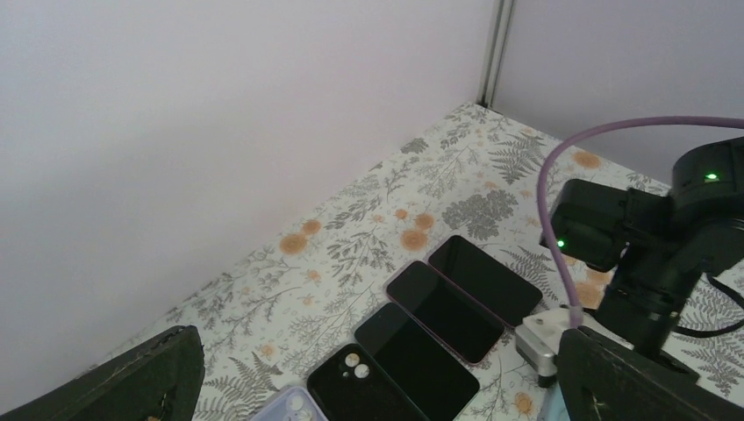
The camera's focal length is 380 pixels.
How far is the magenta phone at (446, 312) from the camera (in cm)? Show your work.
Real size ≈ 14.5 cm
Opposite edges: (399, 276), (492, 347)
Size in the image = √((492 − 399)² + (347 − 276)²) = 117 px
Distance from the camera = focal length × real size ÷ size in the image = 380 × 14.5 ÷ 117 = 47.1 cm
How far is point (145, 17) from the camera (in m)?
0.32
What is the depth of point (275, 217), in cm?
56.0
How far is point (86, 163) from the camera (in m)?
0.34
